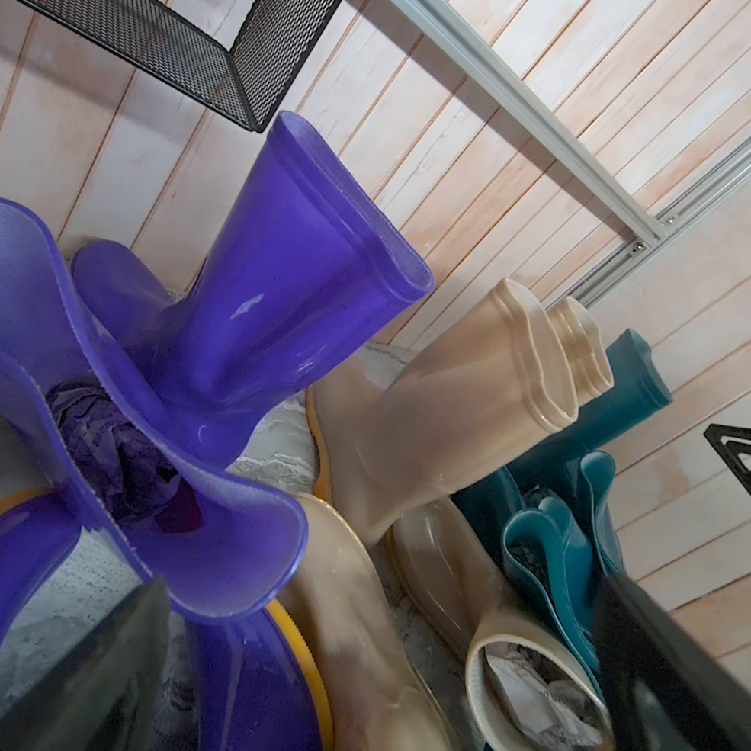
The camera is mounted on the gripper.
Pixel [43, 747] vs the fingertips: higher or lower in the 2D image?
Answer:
lower
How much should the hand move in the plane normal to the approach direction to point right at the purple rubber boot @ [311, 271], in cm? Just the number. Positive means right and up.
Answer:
(-4.7, -4.7)
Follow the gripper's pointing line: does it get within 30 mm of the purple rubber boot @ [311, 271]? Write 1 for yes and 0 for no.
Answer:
0
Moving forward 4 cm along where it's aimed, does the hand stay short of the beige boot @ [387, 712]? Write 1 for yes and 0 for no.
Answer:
1
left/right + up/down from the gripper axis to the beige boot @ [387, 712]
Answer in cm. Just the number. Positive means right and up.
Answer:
(0.3, -23.1)
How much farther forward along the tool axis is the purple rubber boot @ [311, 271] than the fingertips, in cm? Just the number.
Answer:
25.6
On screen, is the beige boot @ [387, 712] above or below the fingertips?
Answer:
below
